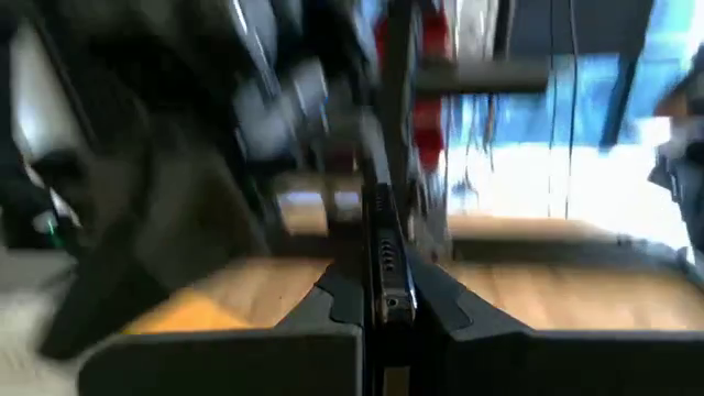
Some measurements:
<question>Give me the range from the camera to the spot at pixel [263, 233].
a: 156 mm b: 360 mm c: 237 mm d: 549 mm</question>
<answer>a</answer>
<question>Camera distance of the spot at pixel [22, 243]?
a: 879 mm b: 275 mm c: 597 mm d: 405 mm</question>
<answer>c</answer>
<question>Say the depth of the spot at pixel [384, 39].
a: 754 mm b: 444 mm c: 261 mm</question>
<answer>b</answer>
